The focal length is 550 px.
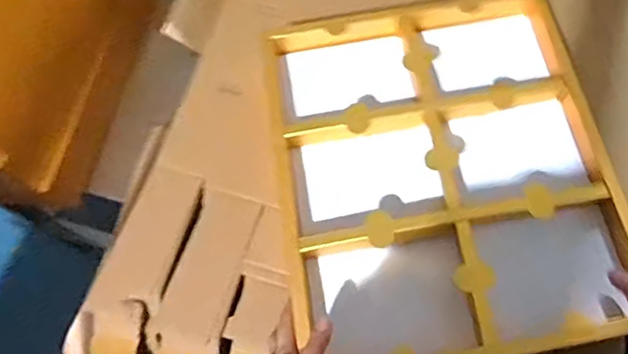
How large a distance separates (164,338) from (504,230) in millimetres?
424

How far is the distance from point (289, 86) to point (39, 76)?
1.072 feet

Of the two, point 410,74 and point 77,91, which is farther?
point 77,91

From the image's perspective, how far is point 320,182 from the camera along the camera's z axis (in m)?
0.674

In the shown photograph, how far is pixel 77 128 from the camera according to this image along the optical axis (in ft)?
2.745

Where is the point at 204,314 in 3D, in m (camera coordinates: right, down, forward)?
(-0.126, 0.162, 0.677)

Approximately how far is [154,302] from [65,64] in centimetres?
35.6

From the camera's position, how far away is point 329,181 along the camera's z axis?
2.215 ft

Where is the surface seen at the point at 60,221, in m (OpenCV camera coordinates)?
(-0.573, 0.101, 1.340)

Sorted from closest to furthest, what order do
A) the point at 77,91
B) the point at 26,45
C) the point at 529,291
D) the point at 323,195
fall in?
the point at 529,291 → the point at 323,195 → the point at 26,45 → the point at 77,91

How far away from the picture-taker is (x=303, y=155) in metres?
0.678

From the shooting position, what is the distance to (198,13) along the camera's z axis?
0.908 m

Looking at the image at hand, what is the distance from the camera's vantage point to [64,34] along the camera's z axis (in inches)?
31.19

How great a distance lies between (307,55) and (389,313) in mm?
342

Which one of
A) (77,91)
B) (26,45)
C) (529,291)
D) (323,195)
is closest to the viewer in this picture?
(529,291)

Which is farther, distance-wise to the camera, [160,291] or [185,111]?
[185,111]

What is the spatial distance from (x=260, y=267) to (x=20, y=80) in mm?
382

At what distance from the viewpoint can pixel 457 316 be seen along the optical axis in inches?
24.21

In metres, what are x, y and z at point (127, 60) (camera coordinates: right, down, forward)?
(-0.289, -0.183, 0.903)

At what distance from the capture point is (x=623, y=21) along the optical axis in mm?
752

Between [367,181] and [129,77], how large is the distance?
1.489ft

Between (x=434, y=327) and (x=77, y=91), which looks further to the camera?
(x=77, y=91)

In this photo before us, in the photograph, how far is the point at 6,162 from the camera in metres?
0.727
